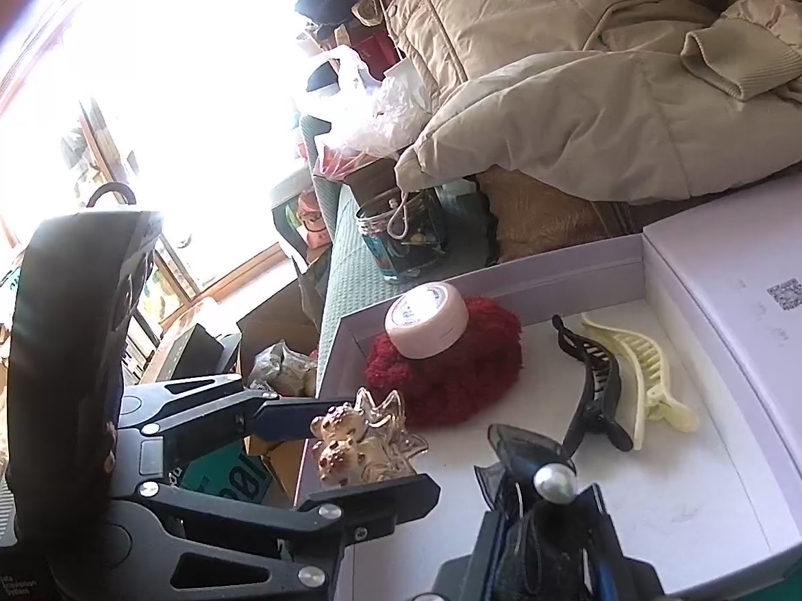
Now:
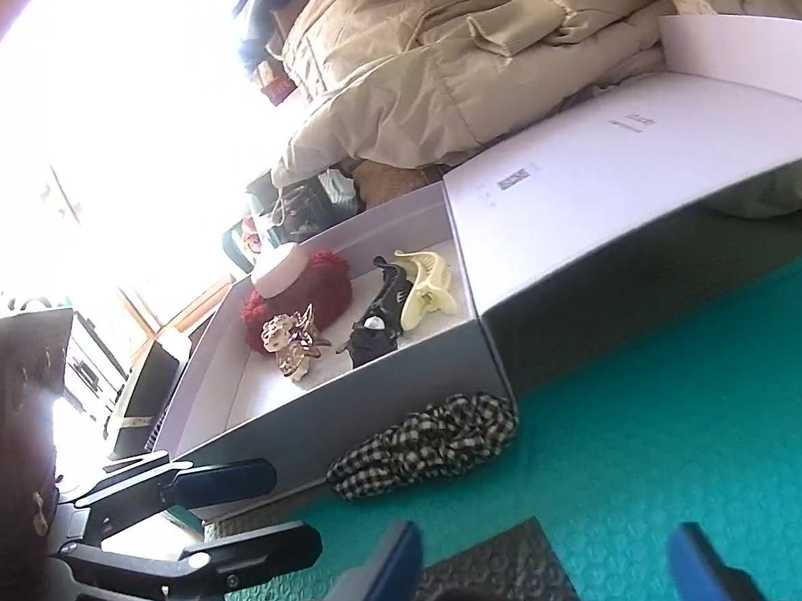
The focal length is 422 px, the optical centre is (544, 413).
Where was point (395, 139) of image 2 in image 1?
[586, 165]
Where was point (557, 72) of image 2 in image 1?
[791, 136]
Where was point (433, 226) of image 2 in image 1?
[619, 283]
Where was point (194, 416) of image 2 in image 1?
hidden
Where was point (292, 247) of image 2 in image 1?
[447, 293]
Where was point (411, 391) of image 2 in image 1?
[724, 590]
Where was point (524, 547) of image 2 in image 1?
out of view
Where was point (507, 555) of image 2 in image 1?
out of view
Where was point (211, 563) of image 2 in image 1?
on the gripper
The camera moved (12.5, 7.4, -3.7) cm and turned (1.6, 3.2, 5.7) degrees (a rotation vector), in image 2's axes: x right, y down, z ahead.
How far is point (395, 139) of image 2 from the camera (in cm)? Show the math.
Same point in image 1: (586, 165)
Lens distortion: too large to triangulate
Depth by eye ≈ 28.8 cm
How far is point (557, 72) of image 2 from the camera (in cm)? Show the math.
Same point in image 1: (791, 136)
Lens distortion: too large to triangulate
Depth by eye ≈ 25.4 cm
